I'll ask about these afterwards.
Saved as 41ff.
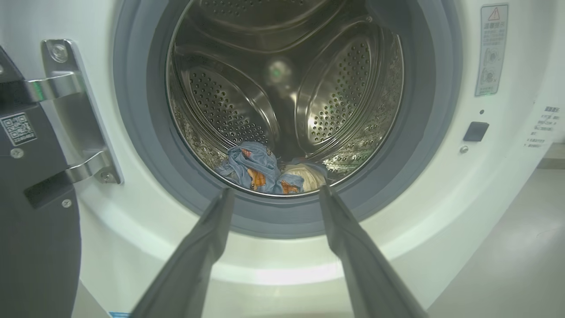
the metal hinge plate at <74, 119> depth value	187 mm
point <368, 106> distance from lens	541 mm
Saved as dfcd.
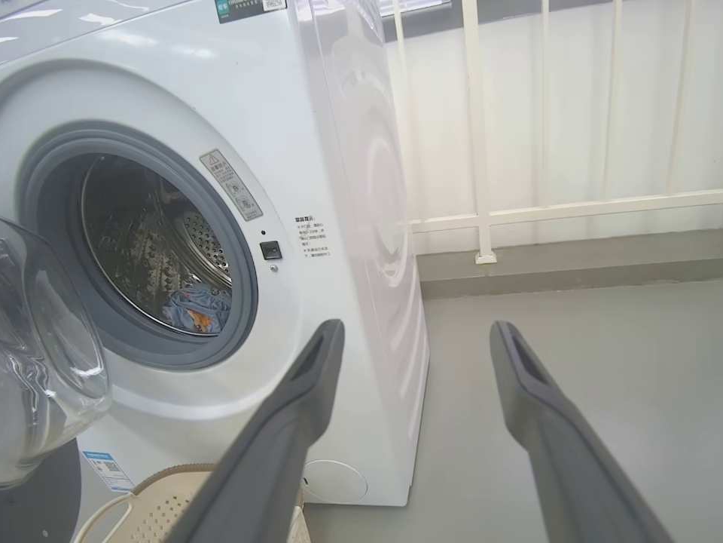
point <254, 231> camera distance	457 mm
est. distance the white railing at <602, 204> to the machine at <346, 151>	1128 mm
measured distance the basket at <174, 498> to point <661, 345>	1088 mm
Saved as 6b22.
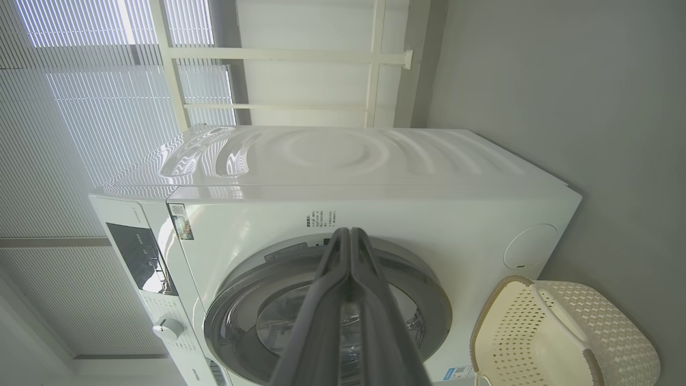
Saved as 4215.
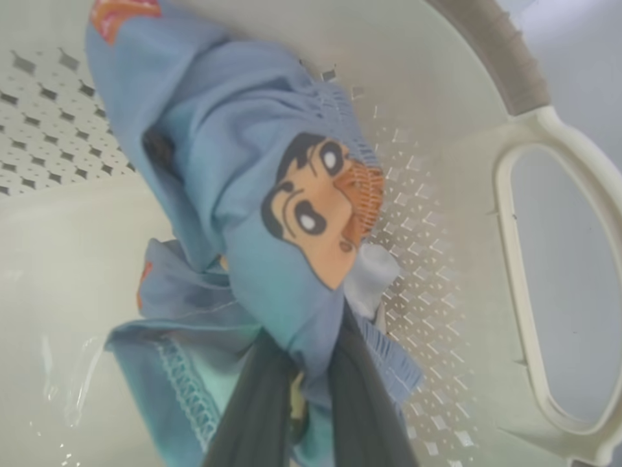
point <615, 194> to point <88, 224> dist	257 mm
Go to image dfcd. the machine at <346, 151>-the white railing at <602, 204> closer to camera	The machine
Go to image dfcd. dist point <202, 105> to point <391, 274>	340 mm
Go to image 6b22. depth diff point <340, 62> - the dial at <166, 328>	705 mm
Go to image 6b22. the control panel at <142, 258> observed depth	448 mm
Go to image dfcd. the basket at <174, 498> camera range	610 mm
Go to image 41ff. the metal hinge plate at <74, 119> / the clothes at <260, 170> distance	253 mm
